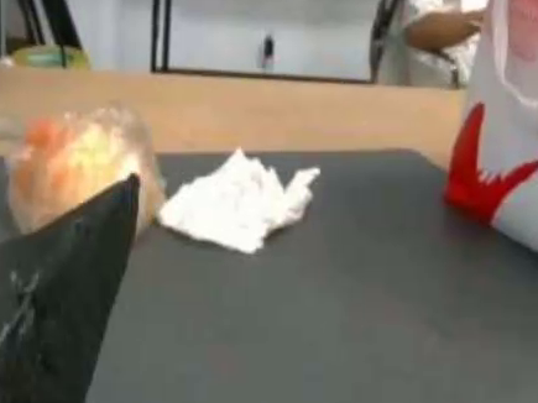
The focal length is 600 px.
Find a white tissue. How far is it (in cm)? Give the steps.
Position in the image: (235, 204)
Opposite edges: (186, 184), (301, 216)
Size in the image = √((301 − 186)² + (216 − 184)²) = 119 px
True size ≈ 9.3 cm
Distance = focal length × true size / size in the image = 600 × 9.3 / 119 = 46.9 cm
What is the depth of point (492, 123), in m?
0.510
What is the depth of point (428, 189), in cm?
60.4
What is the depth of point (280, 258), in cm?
43.2
